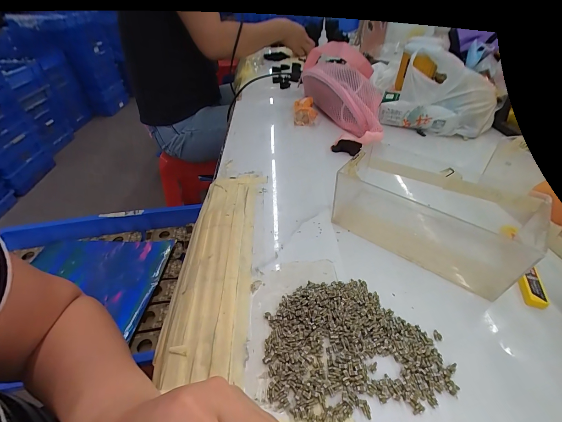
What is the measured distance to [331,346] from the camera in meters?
0.219

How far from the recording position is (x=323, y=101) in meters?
0.564

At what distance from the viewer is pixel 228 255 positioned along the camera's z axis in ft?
0.927

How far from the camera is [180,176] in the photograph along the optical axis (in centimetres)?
106.4

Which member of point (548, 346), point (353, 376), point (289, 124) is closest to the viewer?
point (353, 376)

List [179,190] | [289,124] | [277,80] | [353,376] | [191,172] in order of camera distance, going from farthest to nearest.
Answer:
[179,190] > [191,172] > [277,80] > [289,124] > [353,376]

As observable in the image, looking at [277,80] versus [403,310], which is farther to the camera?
[277,80]

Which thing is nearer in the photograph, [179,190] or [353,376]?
[353,376]

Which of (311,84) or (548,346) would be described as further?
(311,84)

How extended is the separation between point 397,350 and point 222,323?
144 mm

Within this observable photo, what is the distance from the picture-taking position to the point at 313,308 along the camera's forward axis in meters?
0.237

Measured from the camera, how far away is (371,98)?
511 mm

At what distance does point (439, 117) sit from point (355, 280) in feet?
1.210

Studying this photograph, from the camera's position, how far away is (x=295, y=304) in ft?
0.794

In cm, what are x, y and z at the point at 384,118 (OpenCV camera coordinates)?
(19.6, -17.5, 51.5)

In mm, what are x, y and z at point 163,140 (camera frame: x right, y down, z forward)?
(-385, -232, 894)

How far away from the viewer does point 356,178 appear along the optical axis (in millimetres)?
348

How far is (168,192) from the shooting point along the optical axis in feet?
3.986

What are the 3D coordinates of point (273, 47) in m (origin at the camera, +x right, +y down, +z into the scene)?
(-0.026, -0.567, 0.944)

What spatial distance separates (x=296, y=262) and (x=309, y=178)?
228mm

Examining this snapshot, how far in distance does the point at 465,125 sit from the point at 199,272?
19.44 inches

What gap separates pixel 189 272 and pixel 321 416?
16.5cm

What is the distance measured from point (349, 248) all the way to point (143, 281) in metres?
0.468
